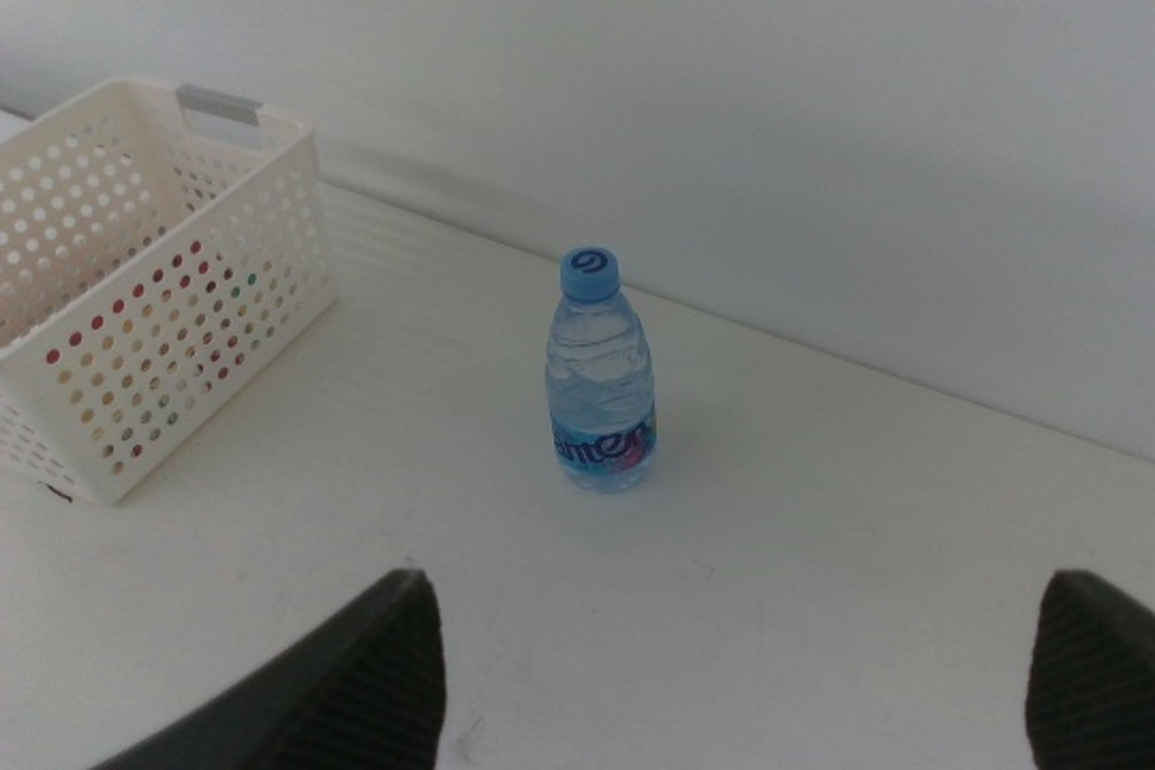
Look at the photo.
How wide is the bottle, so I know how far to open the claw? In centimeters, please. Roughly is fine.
roughly 6 cm
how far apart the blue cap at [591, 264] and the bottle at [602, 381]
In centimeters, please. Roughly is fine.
roughly 7 cm
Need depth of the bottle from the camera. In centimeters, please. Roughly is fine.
roughly 55 cm
